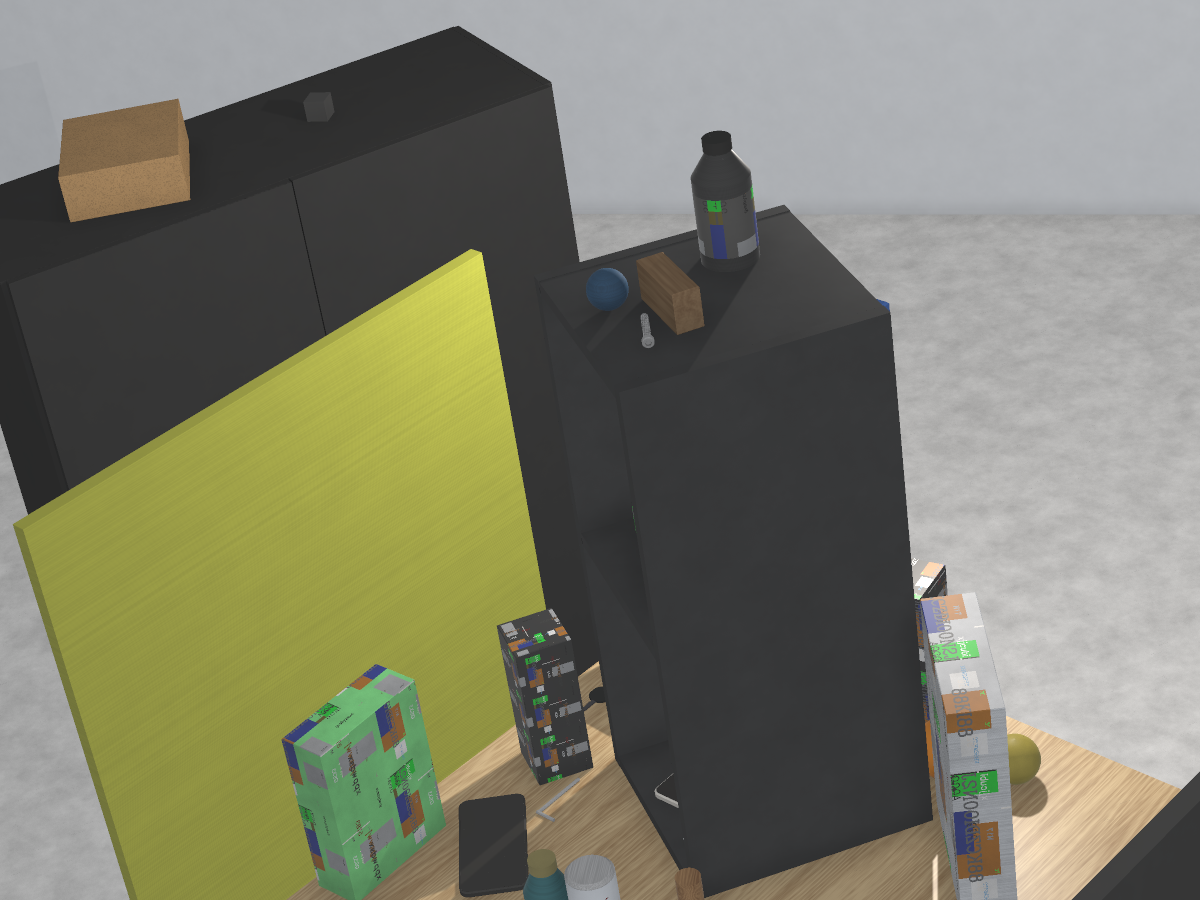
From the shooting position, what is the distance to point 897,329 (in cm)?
542.9

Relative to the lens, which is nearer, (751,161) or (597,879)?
(597,879)

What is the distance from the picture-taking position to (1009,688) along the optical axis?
4.36 metres

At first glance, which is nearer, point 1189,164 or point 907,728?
point 907,728

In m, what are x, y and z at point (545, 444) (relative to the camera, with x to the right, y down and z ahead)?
(-0.088, -0.009, 4.088)

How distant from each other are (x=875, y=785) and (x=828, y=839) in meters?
0.08

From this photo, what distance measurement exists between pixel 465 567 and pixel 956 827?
99.4 centimetres

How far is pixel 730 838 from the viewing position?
2.72 m

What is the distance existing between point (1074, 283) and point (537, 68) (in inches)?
53.22

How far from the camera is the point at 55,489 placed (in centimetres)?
373.2

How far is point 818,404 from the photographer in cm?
248.3

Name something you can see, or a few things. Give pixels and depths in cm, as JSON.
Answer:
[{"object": "box", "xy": [969, 748], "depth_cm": 252.9}, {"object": "hex key", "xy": [554, 799], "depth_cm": 291.5}]

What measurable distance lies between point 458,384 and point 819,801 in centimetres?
82.6

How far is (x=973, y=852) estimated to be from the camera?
2.60m

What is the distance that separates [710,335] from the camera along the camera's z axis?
246.9 centimetres

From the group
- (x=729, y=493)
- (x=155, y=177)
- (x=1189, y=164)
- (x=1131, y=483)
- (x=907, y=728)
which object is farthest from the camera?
(x=1189, y=164)

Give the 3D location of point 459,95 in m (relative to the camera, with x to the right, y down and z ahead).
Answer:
(-0.213, -0.537, 3.832)

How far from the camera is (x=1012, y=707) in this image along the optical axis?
14.142 ft
